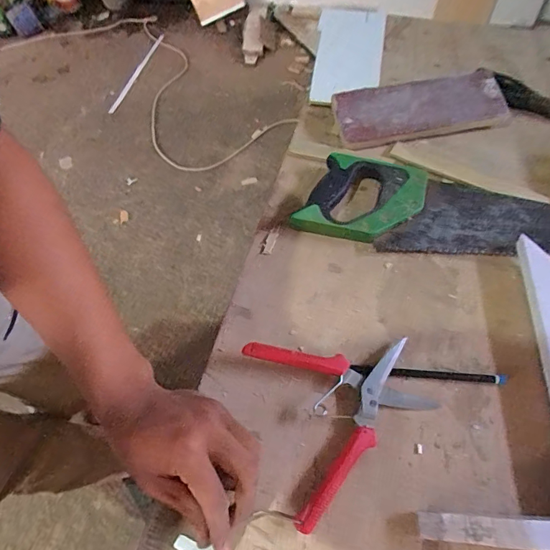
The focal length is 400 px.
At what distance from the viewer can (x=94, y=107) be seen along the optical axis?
5.973 ft

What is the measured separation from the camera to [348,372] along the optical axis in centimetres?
37.8

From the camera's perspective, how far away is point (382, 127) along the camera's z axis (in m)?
0.531

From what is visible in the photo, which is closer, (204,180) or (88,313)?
(88,313)

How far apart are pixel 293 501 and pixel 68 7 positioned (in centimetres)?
263.7

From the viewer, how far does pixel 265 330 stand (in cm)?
41.8

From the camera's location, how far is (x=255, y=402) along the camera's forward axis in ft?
1.248

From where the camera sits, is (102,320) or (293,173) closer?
(102,320)

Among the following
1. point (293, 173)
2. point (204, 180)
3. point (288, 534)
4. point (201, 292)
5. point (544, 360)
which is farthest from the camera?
point (204, 180)

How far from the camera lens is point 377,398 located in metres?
0.369

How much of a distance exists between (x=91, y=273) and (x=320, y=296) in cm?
22.7

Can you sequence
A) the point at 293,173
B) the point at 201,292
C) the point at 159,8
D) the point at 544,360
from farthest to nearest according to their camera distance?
1. the point at 159,8
2. the point at 201,292
3. the point at 293,173
4. the point at 544,360

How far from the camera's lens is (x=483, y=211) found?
1.515ft

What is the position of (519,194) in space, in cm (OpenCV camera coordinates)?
(28.9, -9.5, 47.7)

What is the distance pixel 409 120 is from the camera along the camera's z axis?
530 mm

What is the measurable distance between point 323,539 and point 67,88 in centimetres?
213.6

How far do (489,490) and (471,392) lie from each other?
0.080 meters

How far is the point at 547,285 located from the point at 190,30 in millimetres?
2408

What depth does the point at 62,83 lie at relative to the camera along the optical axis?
186.9cm

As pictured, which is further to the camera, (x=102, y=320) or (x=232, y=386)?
(x=232, y=386)

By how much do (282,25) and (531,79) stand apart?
1.744m

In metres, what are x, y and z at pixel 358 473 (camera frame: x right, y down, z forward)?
(0.071, 0.170, 0.345)

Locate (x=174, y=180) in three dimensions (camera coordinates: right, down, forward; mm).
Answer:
(-389, -367, 1559)
